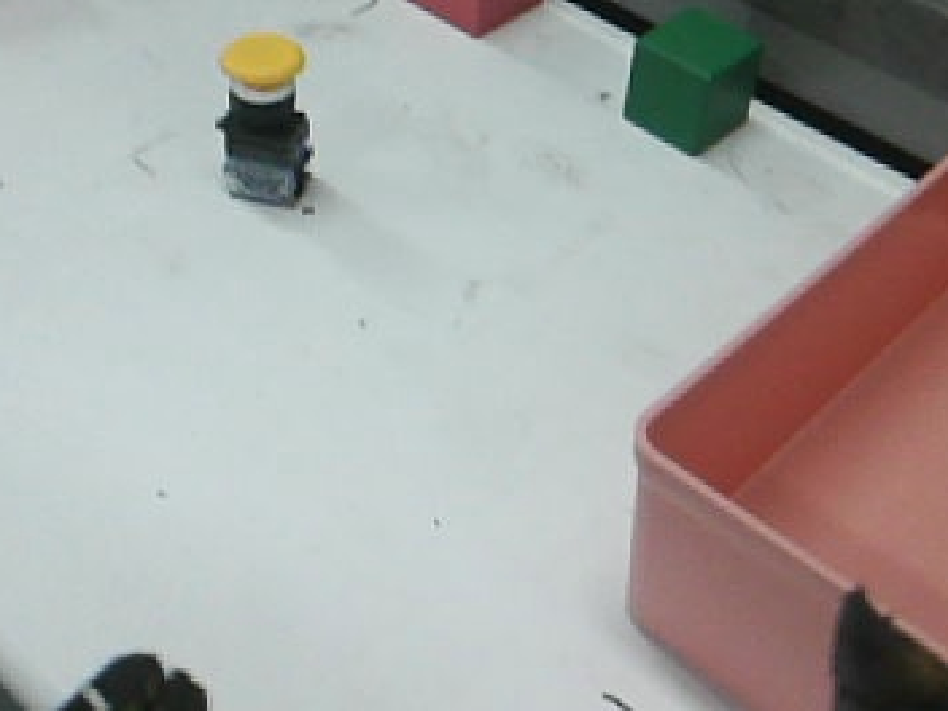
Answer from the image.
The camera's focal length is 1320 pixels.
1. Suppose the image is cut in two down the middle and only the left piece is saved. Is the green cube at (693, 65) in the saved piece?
no
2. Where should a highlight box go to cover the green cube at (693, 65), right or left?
right
